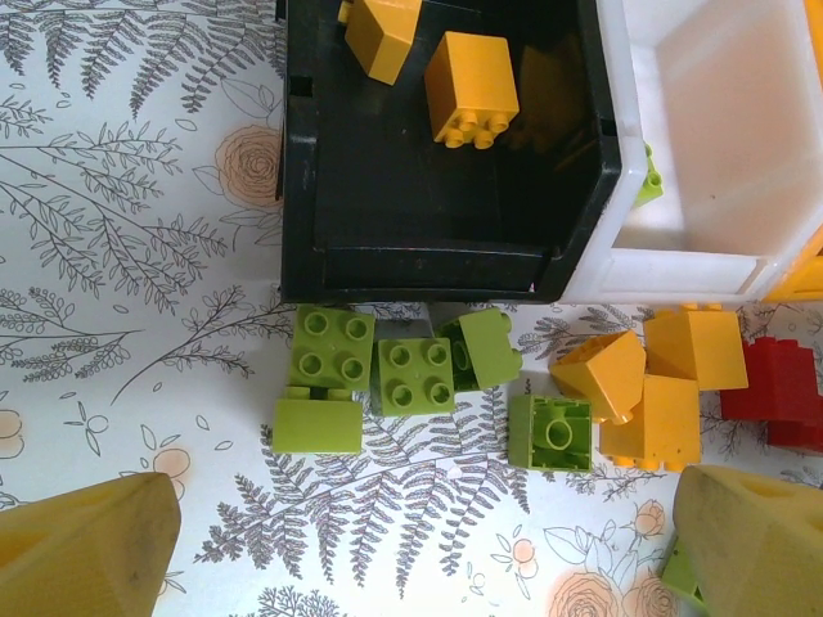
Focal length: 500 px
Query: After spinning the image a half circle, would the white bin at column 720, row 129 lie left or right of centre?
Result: left
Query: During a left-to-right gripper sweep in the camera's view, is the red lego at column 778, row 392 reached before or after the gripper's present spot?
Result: after
